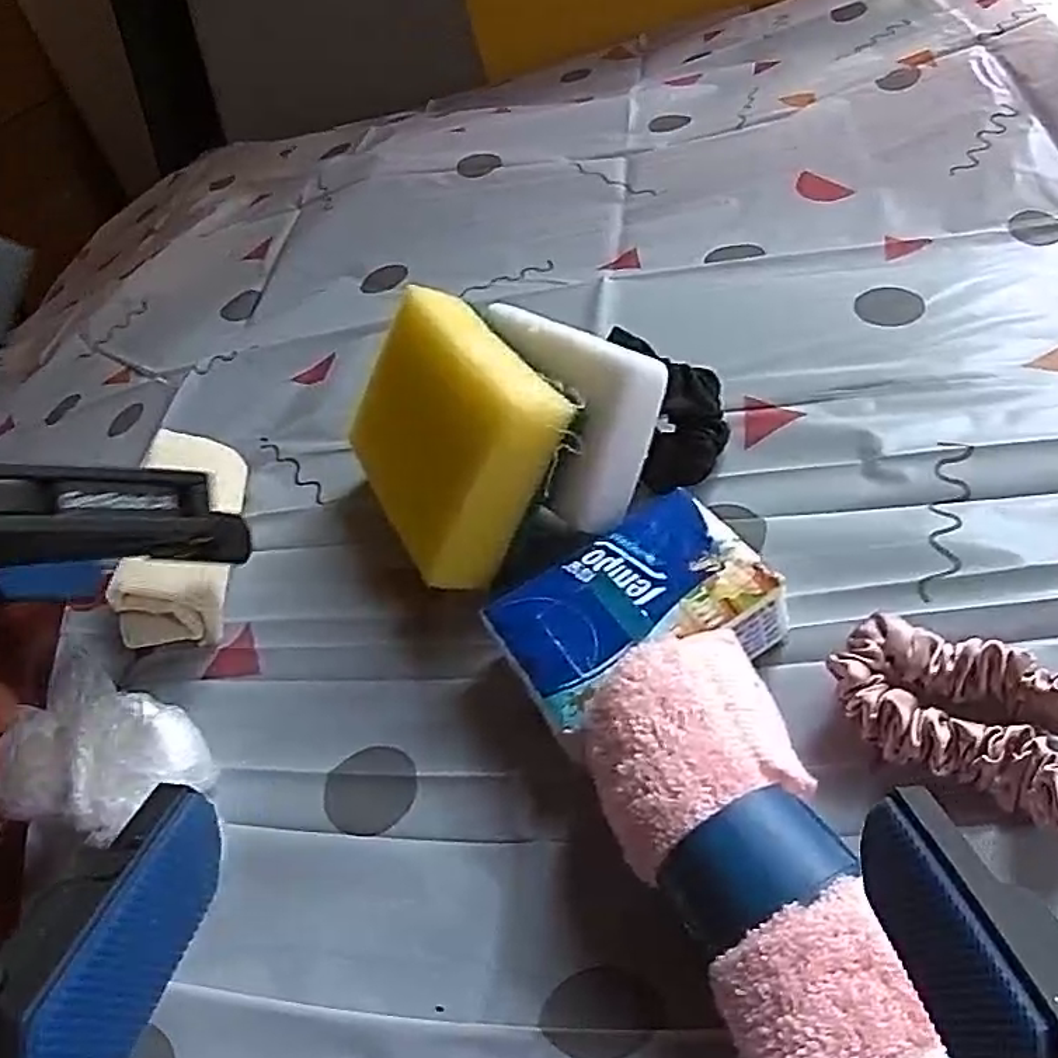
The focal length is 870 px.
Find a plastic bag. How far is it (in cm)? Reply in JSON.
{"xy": [89, 757], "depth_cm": 23.3}
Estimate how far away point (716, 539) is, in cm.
24.0
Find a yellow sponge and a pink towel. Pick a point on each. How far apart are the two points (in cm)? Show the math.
Yellow sponge: at (455, 434), depth ≈ 26.6 cm
Pink towel: at (836, 1041), depth ≈ 13.5 cm
Difference across the image ≈ 15.1 cm
Depth difference = 26.6 - 13.5 = 13.1 cm
Distance = √(difference across the image² + depth difference²) = √(15.1² + 13.1²) = 20.0 cm
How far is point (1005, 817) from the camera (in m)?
0.186
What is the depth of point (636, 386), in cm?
25.1
